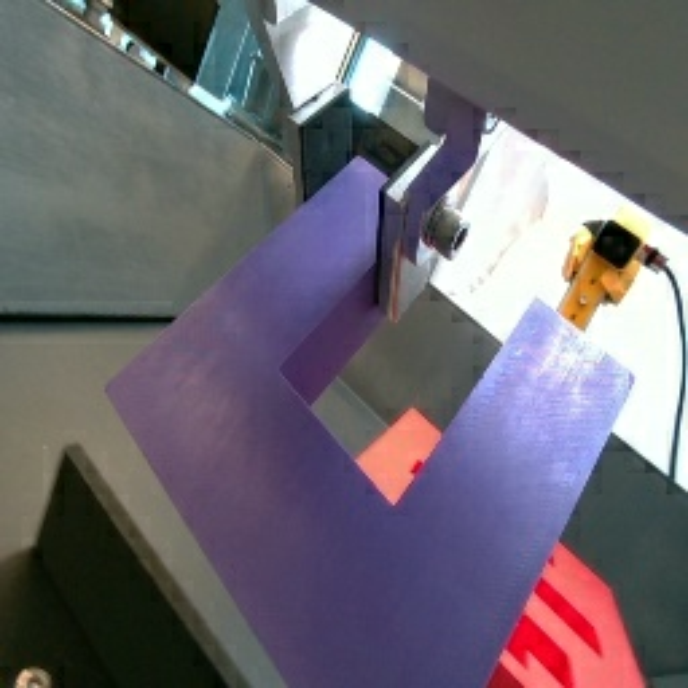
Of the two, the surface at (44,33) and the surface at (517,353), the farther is the surface at (44,33).
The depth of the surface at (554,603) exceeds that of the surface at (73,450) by 158 mm.
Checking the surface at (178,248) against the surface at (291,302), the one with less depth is the surface at (291,302).
